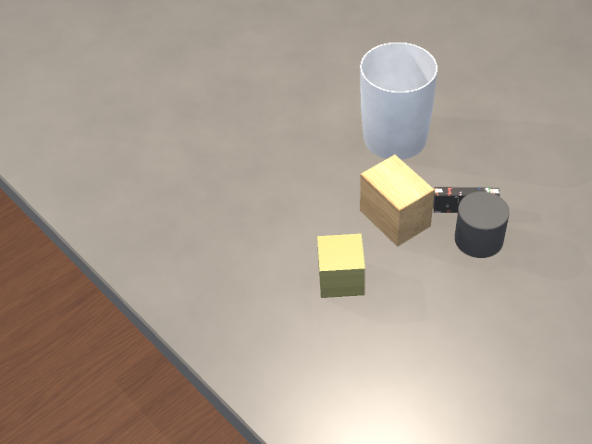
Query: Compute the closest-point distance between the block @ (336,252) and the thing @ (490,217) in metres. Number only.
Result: 0.089
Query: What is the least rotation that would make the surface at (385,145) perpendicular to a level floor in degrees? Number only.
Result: 5
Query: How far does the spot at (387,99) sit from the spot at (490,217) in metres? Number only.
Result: 0.147
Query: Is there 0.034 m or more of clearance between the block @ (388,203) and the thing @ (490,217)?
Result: Nope.
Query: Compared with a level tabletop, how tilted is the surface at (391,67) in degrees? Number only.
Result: 89
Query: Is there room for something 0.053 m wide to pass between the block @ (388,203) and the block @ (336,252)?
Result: Nope.
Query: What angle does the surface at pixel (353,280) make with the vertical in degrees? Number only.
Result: 0
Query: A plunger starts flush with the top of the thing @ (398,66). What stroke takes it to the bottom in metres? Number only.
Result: 0.088
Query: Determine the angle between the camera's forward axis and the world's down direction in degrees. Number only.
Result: 41
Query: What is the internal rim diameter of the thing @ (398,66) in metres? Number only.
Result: 0.070
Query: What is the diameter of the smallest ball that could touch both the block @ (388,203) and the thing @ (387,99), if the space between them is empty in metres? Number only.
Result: 0.039
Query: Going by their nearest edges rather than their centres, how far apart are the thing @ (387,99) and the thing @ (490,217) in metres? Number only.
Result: 0.095
